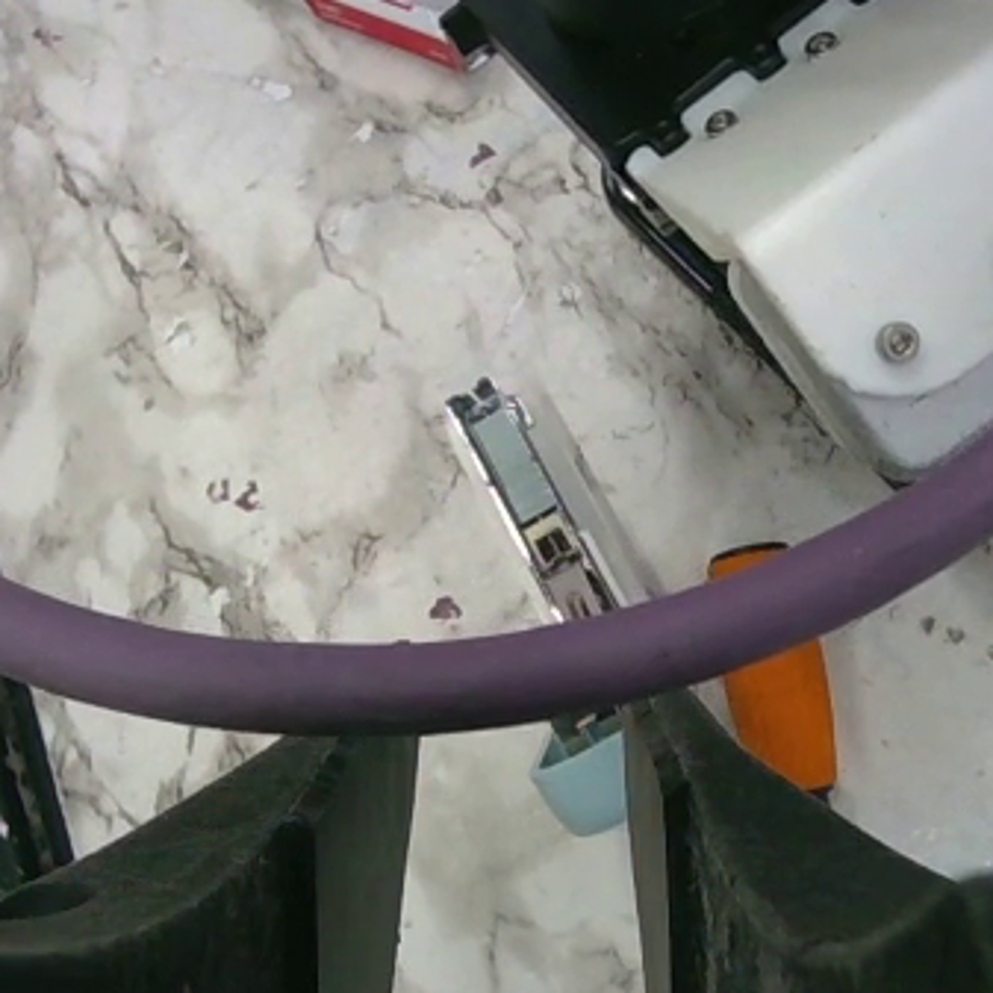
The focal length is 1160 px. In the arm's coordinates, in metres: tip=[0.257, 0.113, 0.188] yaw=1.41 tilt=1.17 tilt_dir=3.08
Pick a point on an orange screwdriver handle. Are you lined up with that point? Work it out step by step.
Orange screwdriver handle: pixel (782, 693)
Going straight down, the gripper lands at: (696, 781)
Error right in the image ≈ 0.026 m
Error up in the image ≈ 0.019 m
Image right, in the arm's axes = (cos(yaw), sin(yaw)) = (cos(1.41), sin(1.41)) = (0.160, 0.987)
Image up, in the arm's axes = (-sin(yaw), cos(yaw)) = (-0.987, 0.160)
Move = error right · image right + error up · image up = 0.026 · (0.160, 0.987) + 0.019 · (-0.987, 0.160) = (-0.015, 0.029) m
Target = tip + move = (0.257, 0.113) + (-0.015, 0.029) = (0.242, 0.142) m
Distance to move = √((-0.015)² + 0.029²) = 0.033 m
Lined up (within 0.02 m)? 0.033 ≥ 0.02, so no
